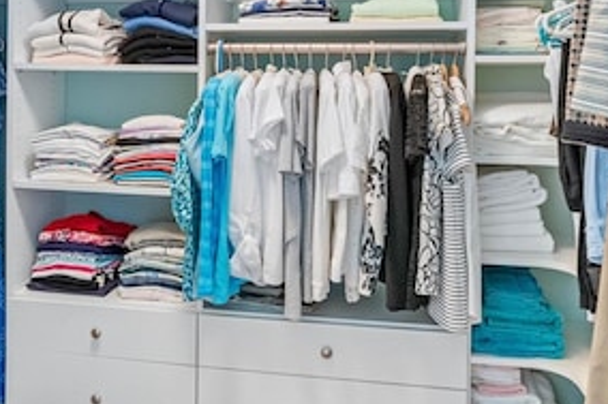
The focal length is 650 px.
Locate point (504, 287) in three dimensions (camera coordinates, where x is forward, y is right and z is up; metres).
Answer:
(2.15, 0.62, -0.26)

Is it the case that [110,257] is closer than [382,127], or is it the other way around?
[382,127]

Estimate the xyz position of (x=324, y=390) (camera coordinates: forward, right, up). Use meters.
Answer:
(2.08, 0.05, -0.56)

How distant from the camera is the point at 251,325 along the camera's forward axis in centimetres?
209

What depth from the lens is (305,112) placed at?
6.20 feet

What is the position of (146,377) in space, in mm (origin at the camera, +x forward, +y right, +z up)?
(2160, -513, -556)

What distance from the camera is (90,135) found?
219 cm

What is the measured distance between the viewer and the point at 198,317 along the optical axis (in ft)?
6.92

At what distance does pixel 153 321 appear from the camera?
2.13m

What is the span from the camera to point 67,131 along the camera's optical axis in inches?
87.0

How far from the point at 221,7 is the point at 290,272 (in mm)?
935

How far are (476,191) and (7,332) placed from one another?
1.60m

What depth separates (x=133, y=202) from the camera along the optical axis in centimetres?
246

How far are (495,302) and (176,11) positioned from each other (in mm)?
1370

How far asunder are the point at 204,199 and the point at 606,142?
127 cm

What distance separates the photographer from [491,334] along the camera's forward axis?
6.87 ft

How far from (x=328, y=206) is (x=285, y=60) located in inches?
23.4

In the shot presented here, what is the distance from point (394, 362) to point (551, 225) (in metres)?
0.74

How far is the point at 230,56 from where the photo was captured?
2207 mm

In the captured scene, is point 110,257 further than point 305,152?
Yes
